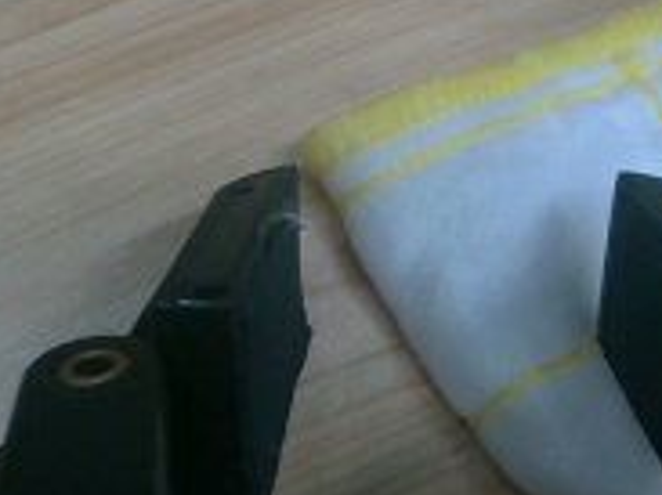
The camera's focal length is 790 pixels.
Tell me the distance between pixel (229, 19) and pixel (501, 370).
A. 3.4 cm
B. 7.3 cm
C. 5.0 cm
B
Need to know if pixel (229, 19) is further from the camera than pixel (501, 370).
A. Yes
B. No
A
Would you say pixel (356, 175) lies more than 19 cm from where the camera is?
A. No
B. Yes
A
Tell me how far it is between pixel (537, 276) and pixel (247, 88).
A. 5.6 cm
B. 9.3 cm
C. 3.4 cm
A
Would you say pixel (247, 88) lies more than 30 cm from where the camera is?
A. Yes
B. No
B
Is it pixel (128, 88) or pixel (537, 276) that's farther from the camera?
A. pixel (128, 88)
B. pixel (537, 276)
A
